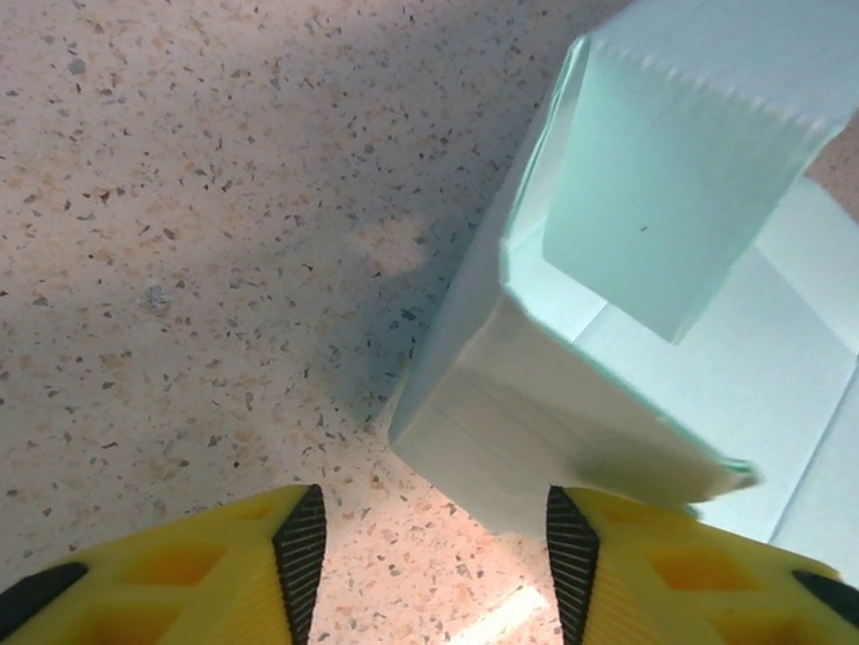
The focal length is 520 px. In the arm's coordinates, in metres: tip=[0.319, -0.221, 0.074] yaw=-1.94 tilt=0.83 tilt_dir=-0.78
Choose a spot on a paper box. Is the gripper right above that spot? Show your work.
Paper box: pixel (663, 207)
Where the gripper would land: (350, 497)
Gap right in the picture ~ 0.029 m
Gap up in the picture ~ 0.051 m
Picture right, in the arm's axes = (cos(yaw), sin(yaw)) = (cos(-1.94), sin(-1.94)) = (-0.361, -0.933)
Picture up, in the arm's axes = (-sin(yaw), cos(yaw)) = (0.933, -0.361)
Move = gap right * picture right + gap up * picture up = 0.029 * (-0.361, -0.933) + 0.051 * (0.933, -0.361) = (0.037, -0.045) m
Goal = tip + move = (0.319, -0.221) + (0.037, -0.045) = (0.356, -0.266) m
Length of the move = sqrt(0.037**2 + (-0.045)**2) = 0.058 m
Lined up (within 0.02 m)? 0.058 >= 0.02, so no
